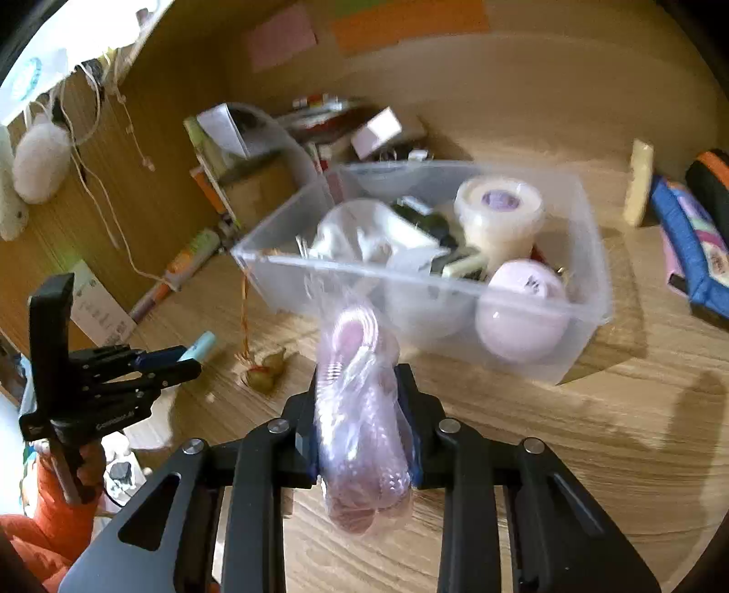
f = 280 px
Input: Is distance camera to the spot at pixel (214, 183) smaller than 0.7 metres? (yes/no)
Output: yes
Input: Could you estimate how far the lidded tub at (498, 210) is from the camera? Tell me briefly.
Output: 0.168 metres from the camera.
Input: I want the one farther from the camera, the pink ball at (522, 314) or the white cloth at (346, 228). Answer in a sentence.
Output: That would be the white cloth.
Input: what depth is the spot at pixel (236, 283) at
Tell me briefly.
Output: Roughly 0.330 metres from the viewpoint.
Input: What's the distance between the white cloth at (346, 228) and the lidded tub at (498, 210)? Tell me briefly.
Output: roughly 0.123 metres
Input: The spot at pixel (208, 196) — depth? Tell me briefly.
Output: Around 0.422 metres.
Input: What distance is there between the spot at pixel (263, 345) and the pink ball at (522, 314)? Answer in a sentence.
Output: It comes to 0.207 metres.
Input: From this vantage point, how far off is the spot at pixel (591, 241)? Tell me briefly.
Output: Looks like 0.121 metres.
